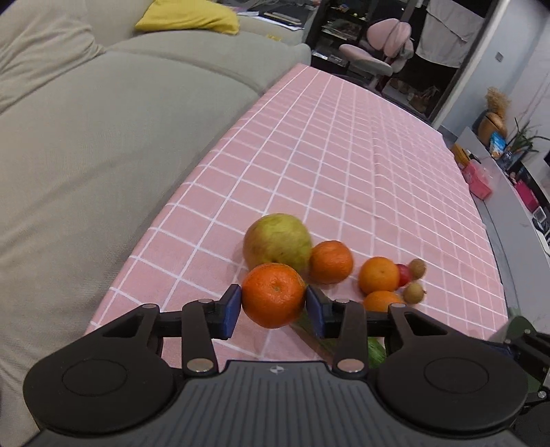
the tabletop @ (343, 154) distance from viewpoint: 17.2 inches
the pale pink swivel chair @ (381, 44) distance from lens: 63.6 inches
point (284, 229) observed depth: 8.4 inches
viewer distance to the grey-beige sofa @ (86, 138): 11.3 inches
